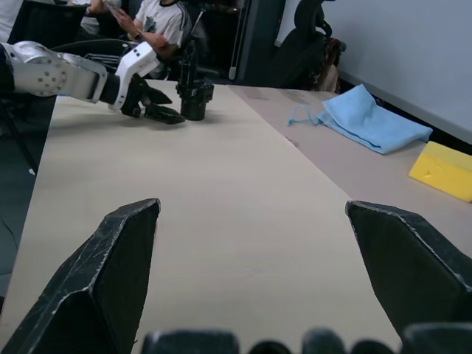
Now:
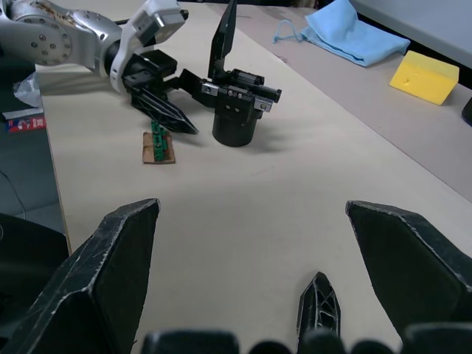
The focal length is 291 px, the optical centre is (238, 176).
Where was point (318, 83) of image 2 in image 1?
[328, 170]
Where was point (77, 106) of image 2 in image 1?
[64, 183]
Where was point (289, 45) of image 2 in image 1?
[304, 128]
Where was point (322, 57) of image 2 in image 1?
[337, 142]
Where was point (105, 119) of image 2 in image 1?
[86, 200]
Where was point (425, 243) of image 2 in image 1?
on the gripper
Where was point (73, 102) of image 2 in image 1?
[61, 178]
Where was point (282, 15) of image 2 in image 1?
[302, 99]
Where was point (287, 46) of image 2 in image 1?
[302, 129]
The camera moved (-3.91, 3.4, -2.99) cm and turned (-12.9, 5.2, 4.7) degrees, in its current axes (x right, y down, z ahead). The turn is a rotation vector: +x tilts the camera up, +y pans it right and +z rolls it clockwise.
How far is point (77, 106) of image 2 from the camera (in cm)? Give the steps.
Same point in image 1: (64, 183)
Lens distortion: small
With the camera's turn undone = (64, 183) rotated by (12.9, -5.2, -4.7) degrees = (21, 132)
Parallax in x = 21 − 77 = -56 px
Pixels from centre = 21 − 238 = -217 px
Depth = (focal length × move right − pixels from centre × move ahead) ÷ parallax = (291 × (-3.91) − (-217) × (-2.99)) ÷ (-56) = (-1137.81 − 648.83) ÷ (-56) = -1786.64 ÷ (-56) = 31.9 cm
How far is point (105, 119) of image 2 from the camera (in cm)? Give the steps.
Same point in image 1: (86, 200)
Lens distortion: small
With the camera's turn undone = (86, 200) rotated by (12.9, -5.2, -4.7) degrees = (50, 148)
Parallax in x = 50 − 105 = -55 px
Pixels from centre = 50 − 238 = -188 px
Depth = (focal length × move right − pixels from centre × move ahead) ÷ parallax = (291 × (-3.91) − (-188) × (-2.99)) ÷ (-55) = (-1137.81 − 562.12) ÷ (-55) = -1699.93 ÷ (-55) = 30.9 cm
